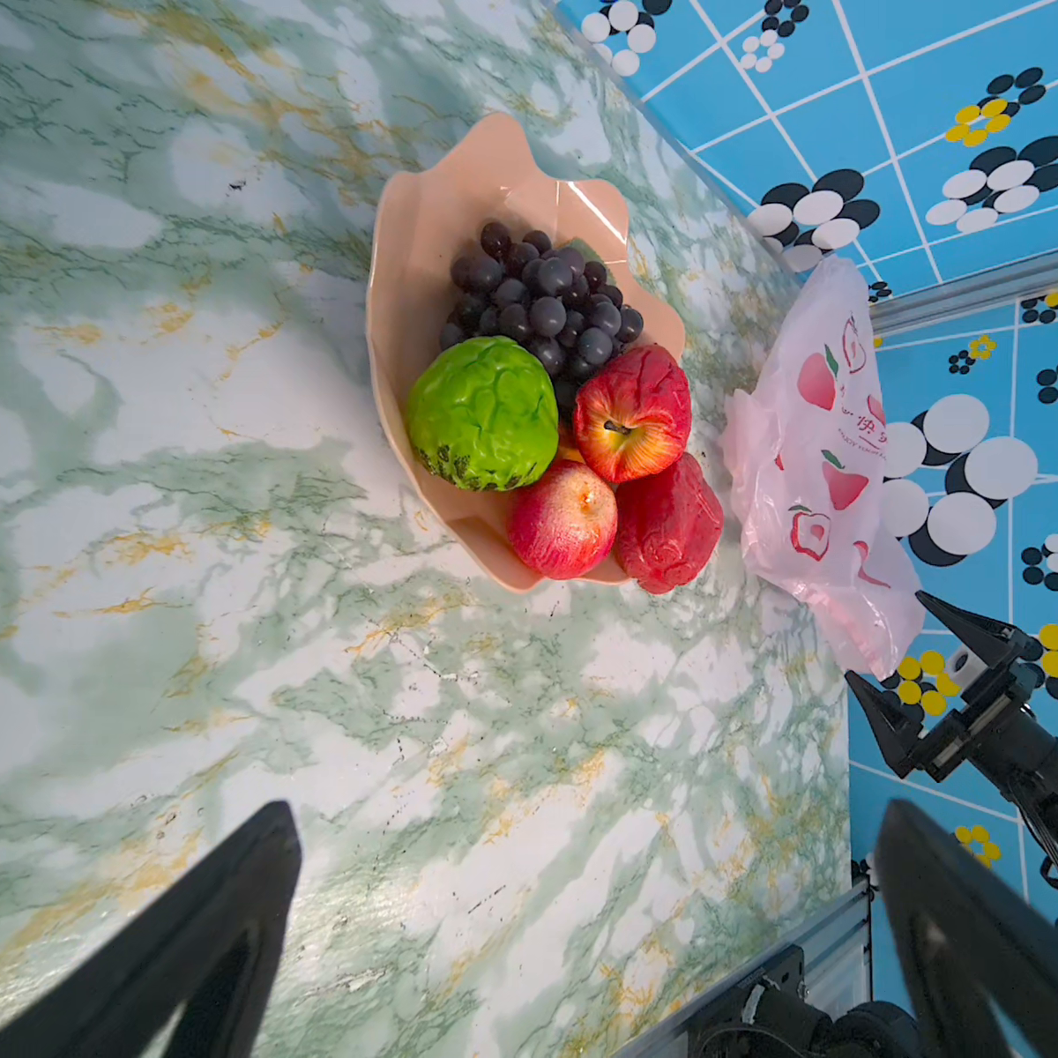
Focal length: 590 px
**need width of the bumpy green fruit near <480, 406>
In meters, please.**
0.071 m.

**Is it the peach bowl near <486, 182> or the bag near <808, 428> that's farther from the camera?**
The bag.

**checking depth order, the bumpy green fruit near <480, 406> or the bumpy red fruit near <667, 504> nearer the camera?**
The bumpy green fruit.

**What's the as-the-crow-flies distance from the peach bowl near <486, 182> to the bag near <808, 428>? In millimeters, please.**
388 mm.

